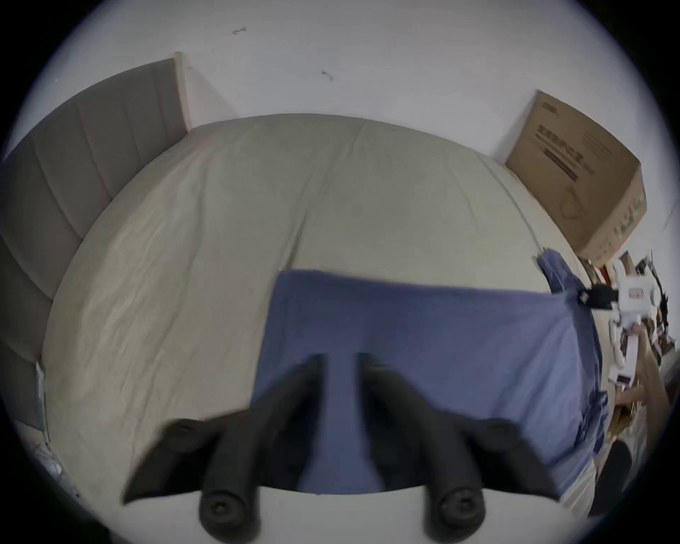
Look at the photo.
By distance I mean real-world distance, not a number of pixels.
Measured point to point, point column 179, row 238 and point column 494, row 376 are 16.7 inches apart.
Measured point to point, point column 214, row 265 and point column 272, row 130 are 19.1 inches apart.
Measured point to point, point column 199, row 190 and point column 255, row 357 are 12.0 inches apart.
